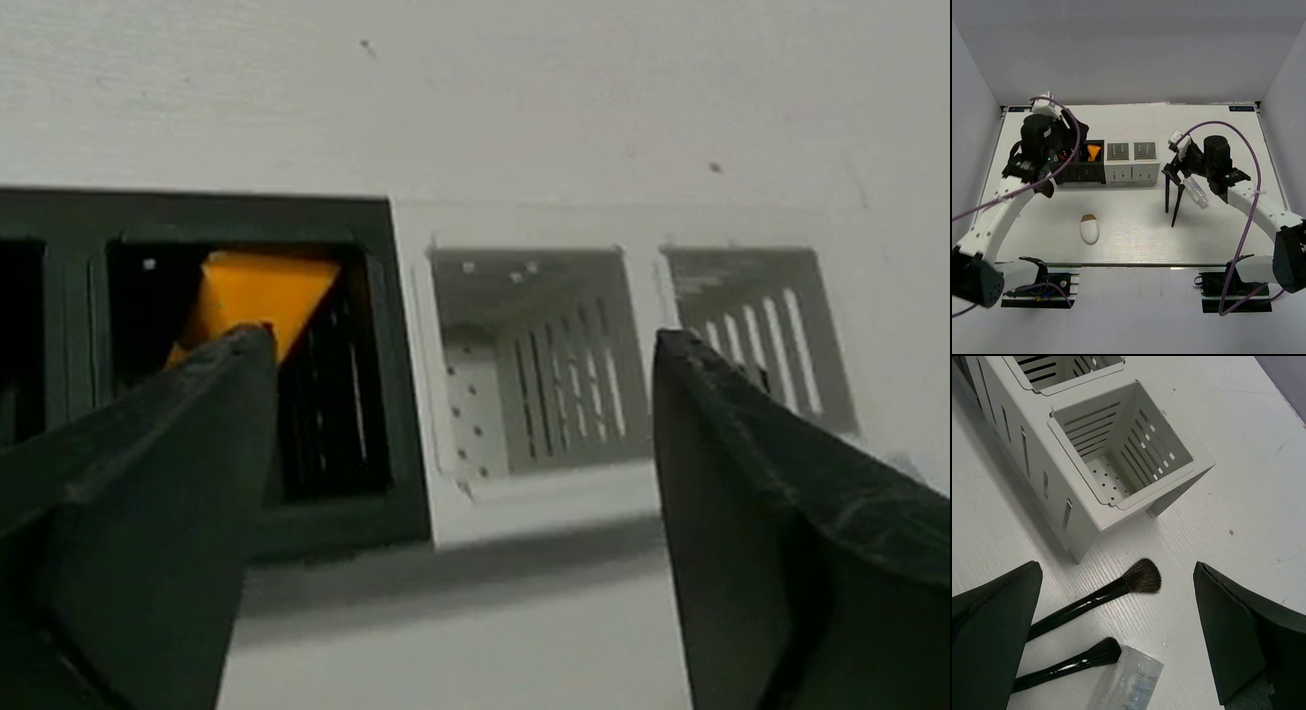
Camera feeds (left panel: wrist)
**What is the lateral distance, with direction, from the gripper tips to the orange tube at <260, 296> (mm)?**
66 to the left

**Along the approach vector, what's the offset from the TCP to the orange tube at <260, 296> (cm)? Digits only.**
10.1

